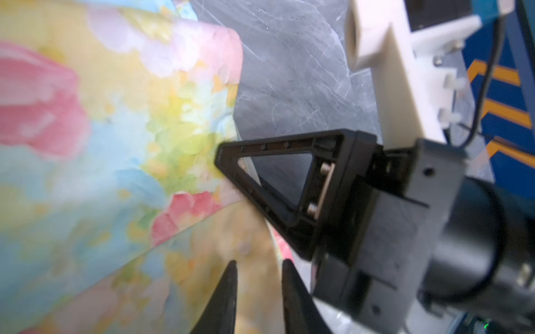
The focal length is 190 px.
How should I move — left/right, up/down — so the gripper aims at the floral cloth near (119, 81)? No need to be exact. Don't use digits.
left six centimetres / up eight centimetres

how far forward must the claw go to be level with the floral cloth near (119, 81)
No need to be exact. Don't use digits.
three centimetres

